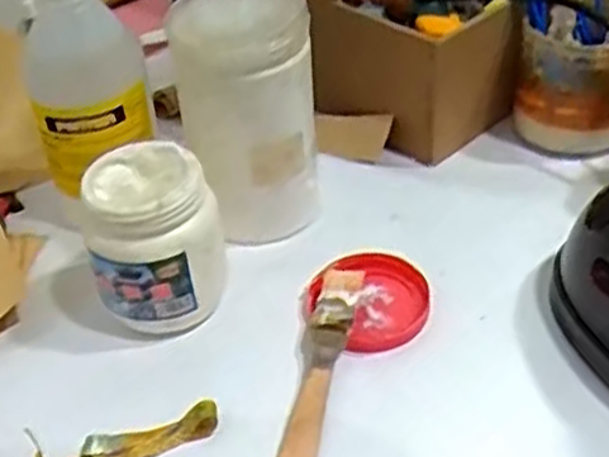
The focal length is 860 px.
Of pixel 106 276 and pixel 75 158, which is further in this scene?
pixel 75 158

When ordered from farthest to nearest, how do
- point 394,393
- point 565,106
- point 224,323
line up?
point 565,106 > point 224,323 > point 394,393

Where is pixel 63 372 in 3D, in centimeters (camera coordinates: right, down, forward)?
(-13.7, 8.2, 48.6)

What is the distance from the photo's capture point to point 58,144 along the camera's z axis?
20.96 inches

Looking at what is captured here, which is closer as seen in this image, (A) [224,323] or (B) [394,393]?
(B) [394,393]

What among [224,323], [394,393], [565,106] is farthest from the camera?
[565,106]

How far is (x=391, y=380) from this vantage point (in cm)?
47.1

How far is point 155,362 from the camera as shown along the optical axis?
0.491 meters

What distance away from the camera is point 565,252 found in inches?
19.67

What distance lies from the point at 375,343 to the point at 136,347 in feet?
0.454

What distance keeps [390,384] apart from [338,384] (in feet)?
0.092

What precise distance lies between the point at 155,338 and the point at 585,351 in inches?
9.44

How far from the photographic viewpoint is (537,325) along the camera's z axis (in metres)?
0.492

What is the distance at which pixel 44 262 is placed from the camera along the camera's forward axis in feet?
1.844

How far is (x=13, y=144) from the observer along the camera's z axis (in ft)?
2.141

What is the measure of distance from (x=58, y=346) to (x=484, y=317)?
0.249 metres

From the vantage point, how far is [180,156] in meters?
0.490

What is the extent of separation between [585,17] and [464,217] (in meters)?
0.169

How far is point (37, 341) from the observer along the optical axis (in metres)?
0.517

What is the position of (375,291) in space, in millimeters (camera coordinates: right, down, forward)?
(42, 38, 516)

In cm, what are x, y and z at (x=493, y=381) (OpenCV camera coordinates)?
(10.0, 8.2, 46.4)

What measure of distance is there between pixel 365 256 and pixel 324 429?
12.4cm
